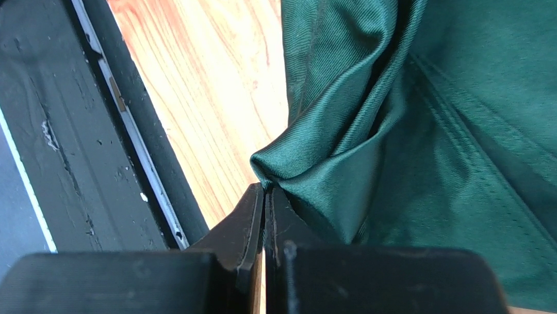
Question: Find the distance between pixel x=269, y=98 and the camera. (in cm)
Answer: 18.8 centimeters

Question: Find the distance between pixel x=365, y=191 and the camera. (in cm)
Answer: 15.5 centimeters

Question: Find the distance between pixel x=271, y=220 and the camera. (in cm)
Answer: 10.0 centimeters

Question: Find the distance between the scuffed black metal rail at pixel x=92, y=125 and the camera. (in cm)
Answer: 24.6 centimeters

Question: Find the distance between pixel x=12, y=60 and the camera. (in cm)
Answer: 27.5 centimeters

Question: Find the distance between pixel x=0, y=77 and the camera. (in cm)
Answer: 28.3 centimeters

